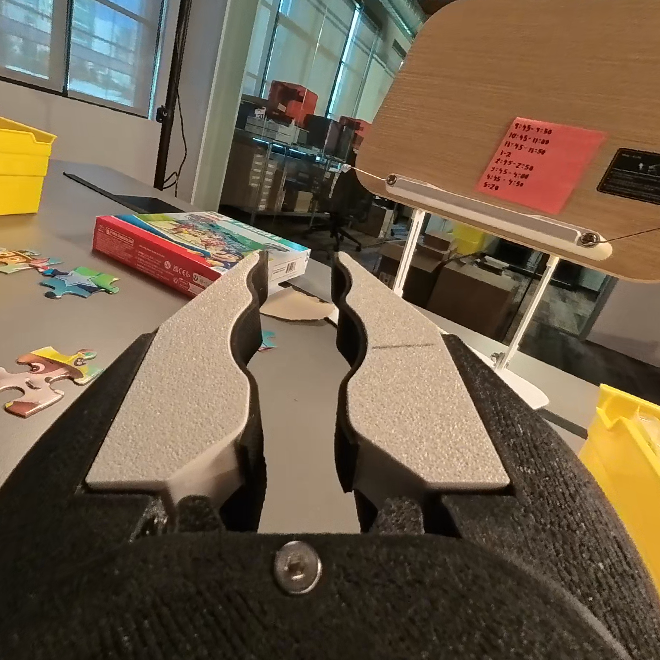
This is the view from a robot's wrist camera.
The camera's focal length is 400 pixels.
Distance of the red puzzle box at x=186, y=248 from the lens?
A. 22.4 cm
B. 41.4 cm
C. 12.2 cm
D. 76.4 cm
B

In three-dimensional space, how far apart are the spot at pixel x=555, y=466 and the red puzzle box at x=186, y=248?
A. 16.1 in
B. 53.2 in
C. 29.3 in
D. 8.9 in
A

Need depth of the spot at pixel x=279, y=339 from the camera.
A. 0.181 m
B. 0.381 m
B

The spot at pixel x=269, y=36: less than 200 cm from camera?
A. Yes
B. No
B

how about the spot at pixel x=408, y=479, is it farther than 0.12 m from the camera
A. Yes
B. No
B

